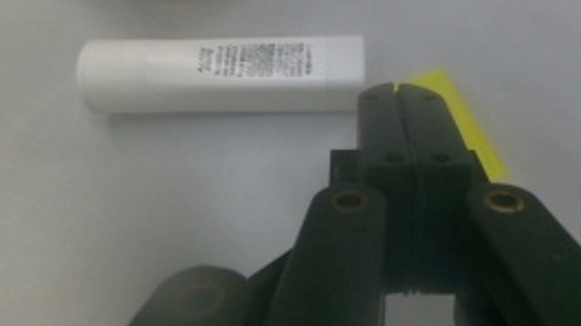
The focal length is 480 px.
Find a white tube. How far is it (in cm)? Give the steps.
Location: (262, 75)
Edge pixels: (78, 74), (364, 74)
Size in pixels = 364 - 78 = 286 px
True size ≈ 8.6 cm
Depth = focal length · true size / size in pixels = 480 · 8.6 / 286 = 14.4 cm
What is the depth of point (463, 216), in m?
0.074
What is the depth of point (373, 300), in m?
0.054
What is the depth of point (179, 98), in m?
0.147
